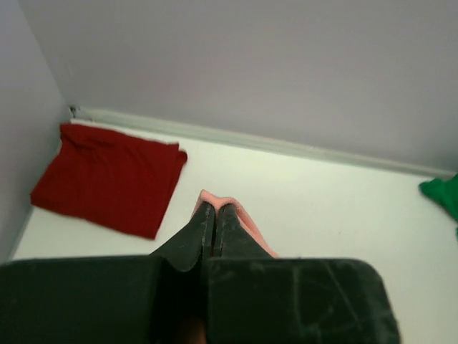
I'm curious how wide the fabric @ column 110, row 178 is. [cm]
23.5 cm.
